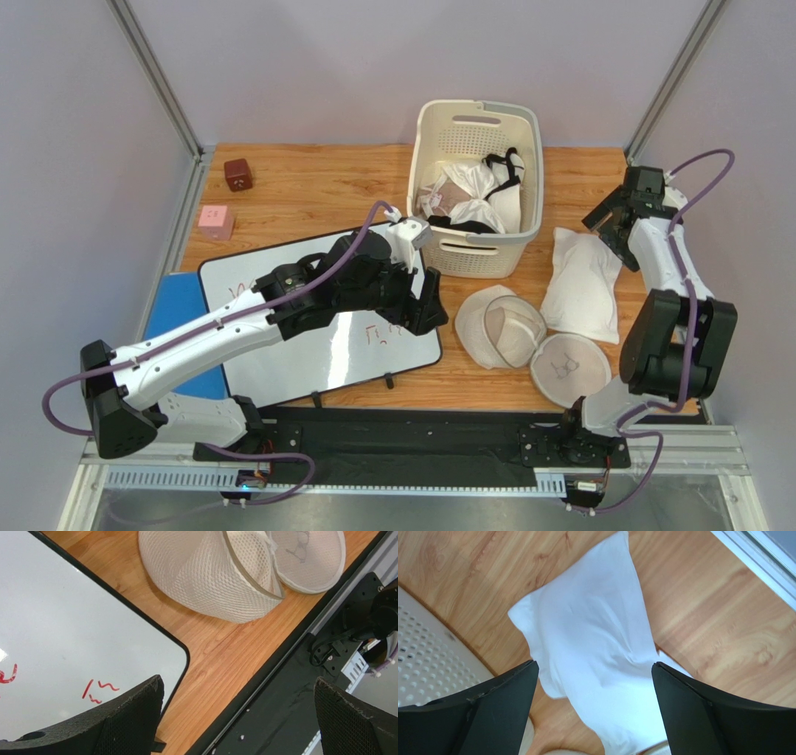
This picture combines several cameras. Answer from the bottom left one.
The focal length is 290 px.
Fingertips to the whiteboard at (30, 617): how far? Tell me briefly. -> The whiteboard at (30, 617) sits 0.164 metres from the gripper's fingertips.
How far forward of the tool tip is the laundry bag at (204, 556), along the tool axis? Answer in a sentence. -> The laundry bag at (204, 556) lies ahead of the gripper tips, along the gripper axis, by 0.181 metres.
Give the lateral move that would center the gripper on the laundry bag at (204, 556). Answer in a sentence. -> The lateral move that lines the hand up with the laundry bag at (204, 556) is 0.037 metres to the left.
